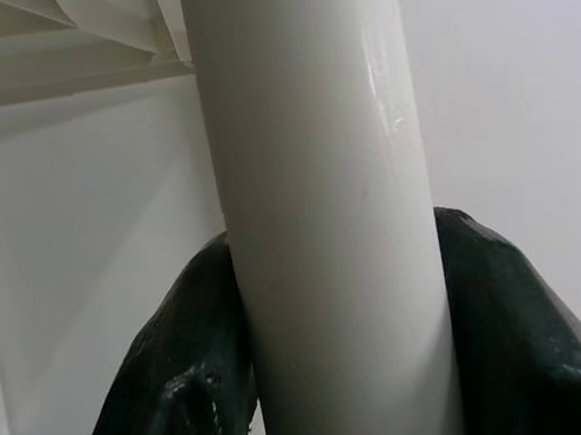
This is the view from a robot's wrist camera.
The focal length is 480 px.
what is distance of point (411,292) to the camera Approximately 64 millimetres.
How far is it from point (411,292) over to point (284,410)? Approximately 25 millimetres.
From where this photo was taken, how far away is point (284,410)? Approximately 69 millimetres.
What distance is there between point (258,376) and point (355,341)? Approximately 17 millimetres.
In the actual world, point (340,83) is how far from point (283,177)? Approximately 14 millimetres.
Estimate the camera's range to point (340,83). Approximately 61 millimetres.
